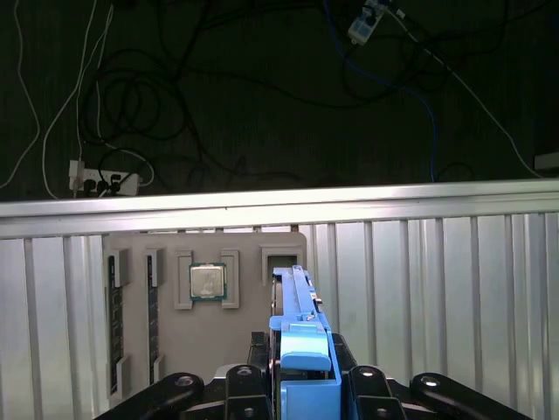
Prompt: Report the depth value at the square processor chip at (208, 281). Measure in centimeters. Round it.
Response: 34 cm

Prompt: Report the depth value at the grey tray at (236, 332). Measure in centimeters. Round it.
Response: 36 cm

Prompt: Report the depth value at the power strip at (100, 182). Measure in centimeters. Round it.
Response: 116 cm

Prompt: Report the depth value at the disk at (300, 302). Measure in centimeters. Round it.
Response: 17 cm

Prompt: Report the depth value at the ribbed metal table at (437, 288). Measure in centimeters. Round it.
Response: 38 cm

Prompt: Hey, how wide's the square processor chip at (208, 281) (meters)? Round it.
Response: 0.04 m

